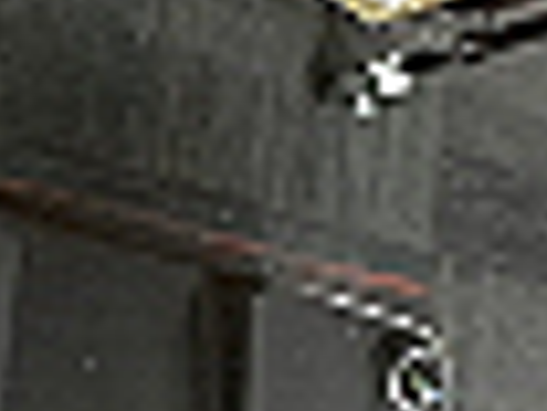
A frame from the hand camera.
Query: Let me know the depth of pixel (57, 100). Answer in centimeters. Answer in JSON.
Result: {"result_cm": 82.3}
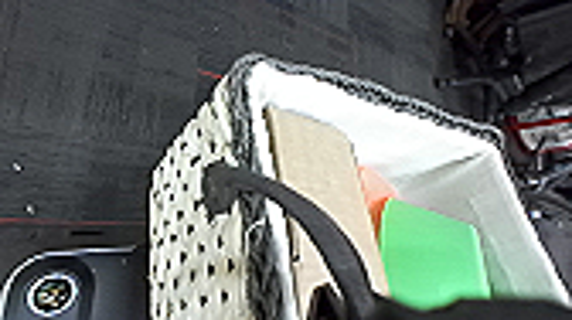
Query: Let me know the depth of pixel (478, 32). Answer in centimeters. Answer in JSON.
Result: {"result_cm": 171.1}
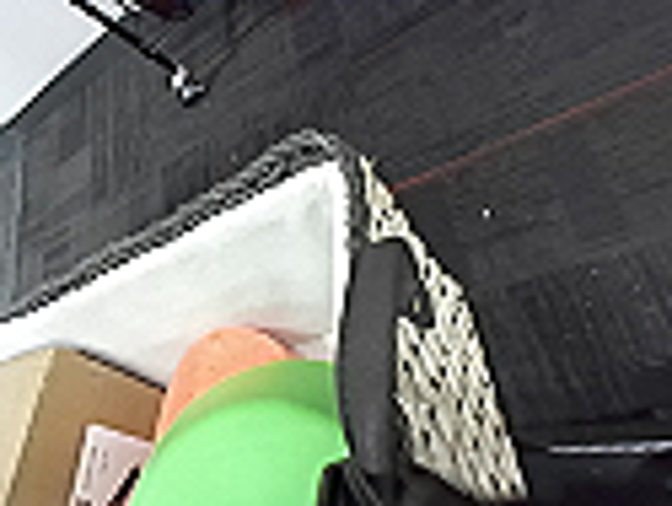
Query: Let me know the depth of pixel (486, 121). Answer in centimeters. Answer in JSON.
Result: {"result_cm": 89.6}
